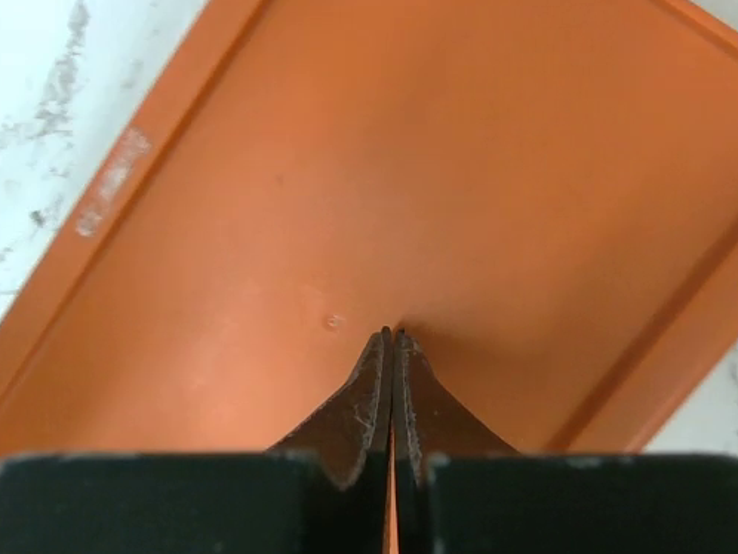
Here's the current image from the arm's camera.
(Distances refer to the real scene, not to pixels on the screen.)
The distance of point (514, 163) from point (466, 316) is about 4.1 centimetres.
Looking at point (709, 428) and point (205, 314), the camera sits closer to point (205, 314).
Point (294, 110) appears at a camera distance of 15.9 centimetres.
